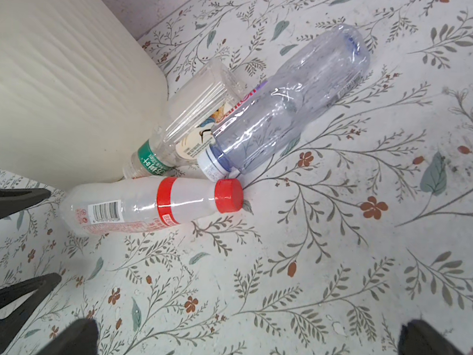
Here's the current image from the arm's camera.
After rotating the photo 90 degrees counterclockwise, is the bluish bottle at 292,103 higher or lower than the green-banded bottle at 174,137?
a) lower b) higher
b
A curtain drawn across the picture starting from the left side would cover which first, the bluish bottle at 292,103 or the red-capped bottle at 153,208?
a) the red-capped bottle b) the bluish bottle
a
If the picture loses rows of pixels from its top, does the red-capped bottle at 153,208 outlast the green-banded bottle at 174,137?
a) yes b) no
a
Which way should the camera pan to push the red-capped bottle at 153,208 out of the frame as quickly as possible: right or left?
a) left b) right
b
